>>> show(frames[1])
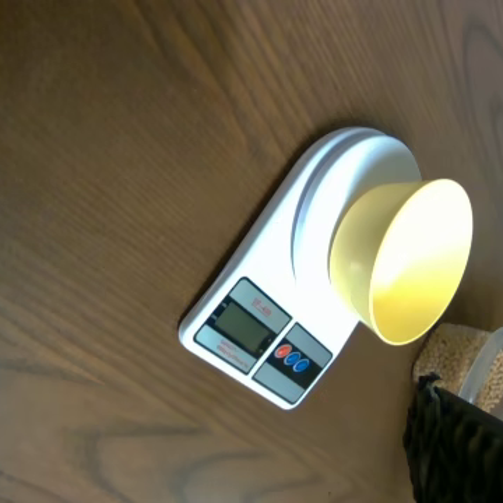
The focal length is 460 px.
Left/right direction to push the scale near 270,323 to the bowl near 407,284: right.
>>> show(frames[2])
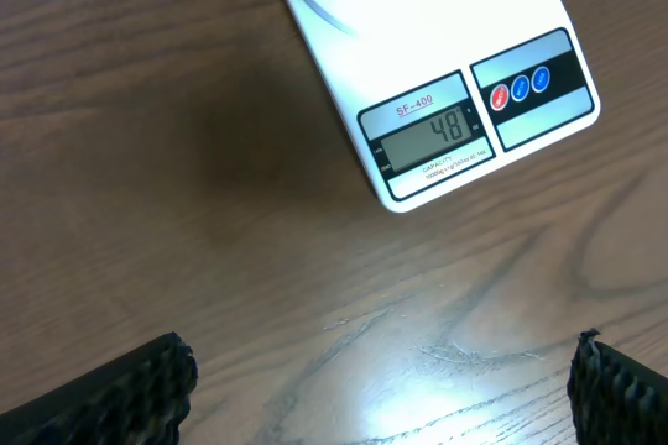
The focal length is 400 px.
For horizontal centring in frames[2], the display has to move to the left.
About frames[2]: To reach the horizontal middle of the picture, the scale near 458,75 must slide left.
